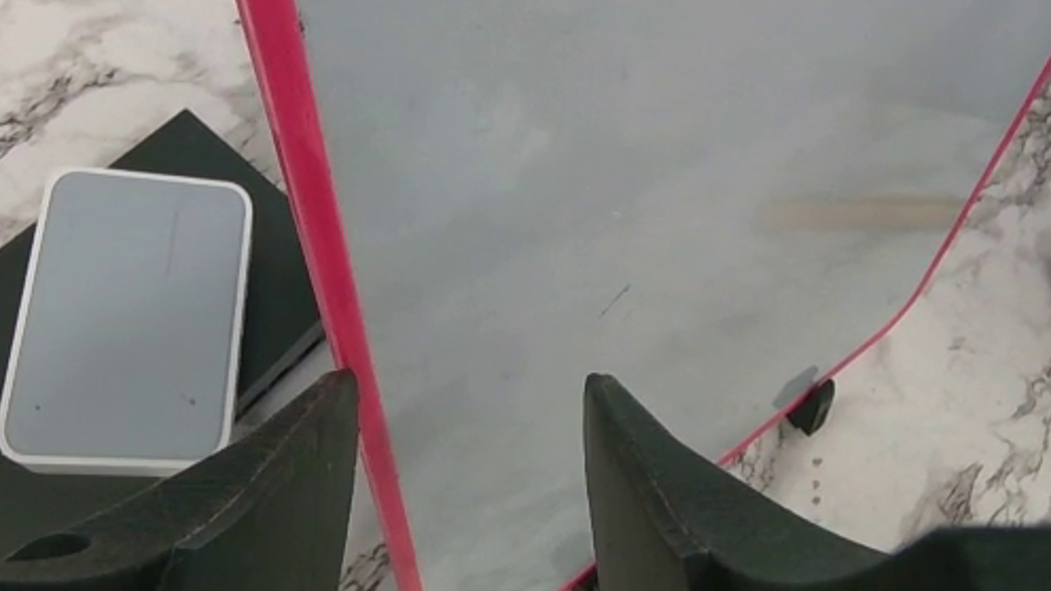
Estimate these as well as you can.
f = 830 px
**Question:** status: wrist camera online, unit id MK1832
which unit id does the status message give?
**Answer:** the unit id is MK1832.

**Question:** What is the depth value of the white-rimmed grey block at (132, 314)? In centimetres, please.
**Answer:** 27.6

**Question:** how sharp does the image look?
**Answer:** a bit soft and blurry

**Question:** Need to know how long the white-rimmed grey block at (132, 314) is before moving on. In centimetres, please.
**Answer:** 10.5

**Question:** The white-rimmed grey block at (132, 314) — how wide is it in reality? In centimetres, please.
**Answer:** 7.0

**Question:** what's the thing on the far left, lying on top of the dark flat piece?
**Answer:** a grey rounded rectangle with a white rim

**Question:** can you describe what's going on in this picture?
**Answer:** a dark two-fingered gripper is open over a white marbled surface with dark veins. below it is a large greyish sheet or panel with a pinkish-red edge, and to the left a grey rectangle with a white rim lies over something flat and dark.

